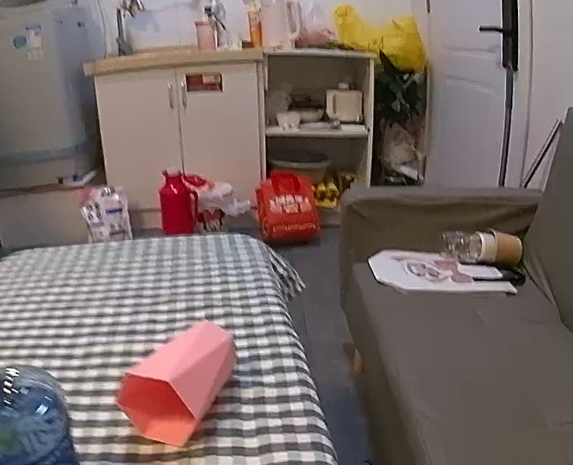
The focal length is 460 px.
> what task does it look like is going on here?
It isn't clear, but it may be tidying up or picking items off the table and sofa.
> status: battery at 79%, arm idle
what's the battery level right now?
The battery is at 79%.
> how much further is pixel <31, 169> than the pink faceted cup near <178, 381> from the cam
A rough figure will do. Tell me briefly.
Just about 1.5 metres.
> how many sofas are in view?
There is one sofa.
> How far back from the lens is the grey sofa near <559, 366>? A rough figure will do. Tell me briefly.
Close to 0.8 metres.
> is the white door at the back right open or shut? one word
Shut
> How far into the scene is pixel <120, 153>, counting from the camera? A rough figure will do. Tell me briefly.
Close to 1.9 metres.
